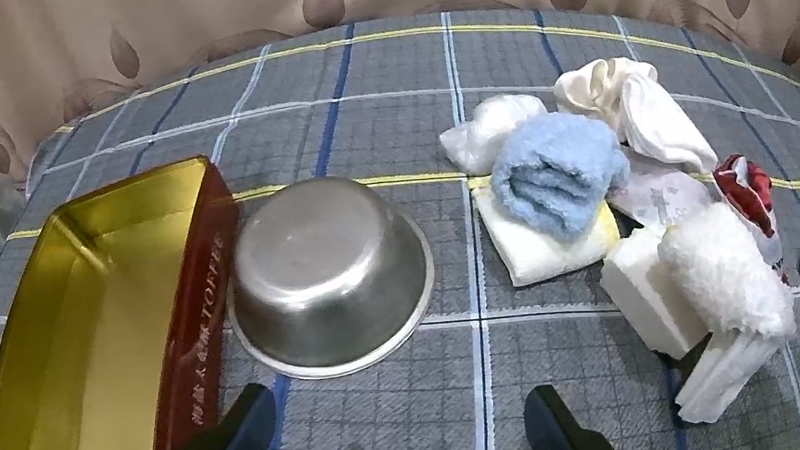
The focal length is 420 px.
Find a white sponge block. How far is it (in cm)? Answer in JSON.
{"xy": [648, 292], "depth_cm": 18.1}
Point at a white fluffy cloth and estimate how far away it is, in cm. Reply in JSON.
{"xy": [723, 272], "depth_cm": 13.5}
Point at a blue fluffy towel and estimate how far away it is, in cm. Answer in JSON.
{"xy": [557, 177], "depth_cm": 19.0}
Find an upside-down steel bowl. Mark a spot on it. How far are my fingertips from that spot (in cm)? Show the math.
Where the fingertips would meet: at (398, 382), depth ≈ 13.1 cm
Upside-down steel bowl: at (332, 274), depth ≈ 19.5 cm
Ahead = object depth - fingertip depth = 19.5 - 13.1 = 6.4 cm
Right of the fingertips ≈ -3.1 cm
Down from the fingertips ≈ -3.5 cm
Straight-line distance = √(ahead² + right² + down²) = √(6.4² + (-3.1)² + (-3.5)²) = 7.9 cm
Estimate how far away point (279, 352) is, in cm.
21.1
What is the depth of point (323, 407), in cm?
19.8
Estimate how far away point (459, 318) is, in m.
0.218
